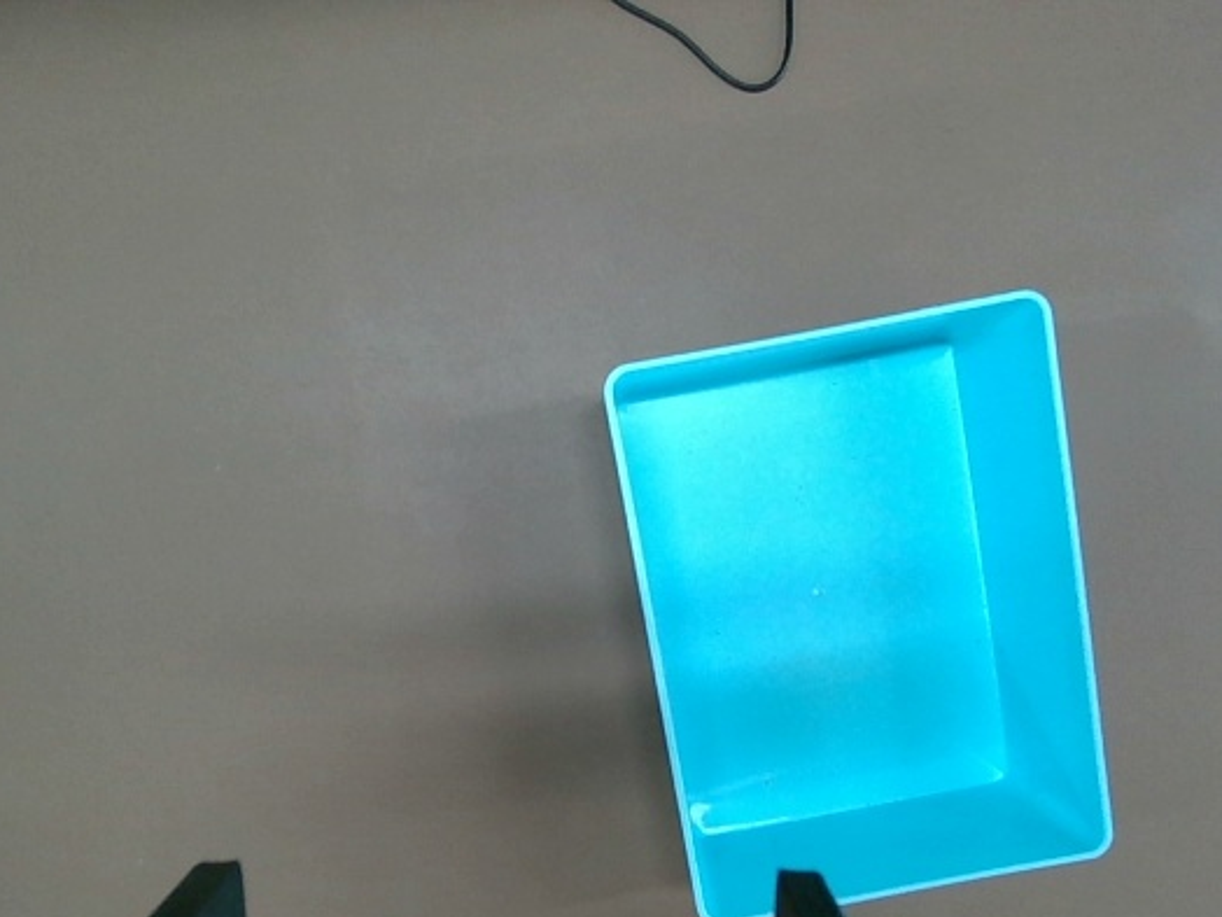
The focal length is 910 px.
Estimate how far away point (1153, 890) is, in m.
0.62
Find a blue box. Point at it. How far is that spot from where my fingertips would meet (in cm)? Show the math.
Where the fingertips would meet: pixel (517, 892), depth ≈ 16.4 cm
Blue box: pixel (847, 495), depth ≈ 58.4 cm
Forward = object depth - fingertip depth = 58.4 - 16.4 = 42.0 cm
Right of the fingertips ≈ 18.6 cm
Down from the fingertips ≈ -10.4 cm
Distance = sqrt(forward^2 + right^2 + down^2) = sqrt(42.0^2 + 18.6^2 + (-10.4)^2) = 47.1 cm
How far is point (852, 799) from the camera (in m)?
0.61
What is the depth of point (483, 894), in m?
0.61
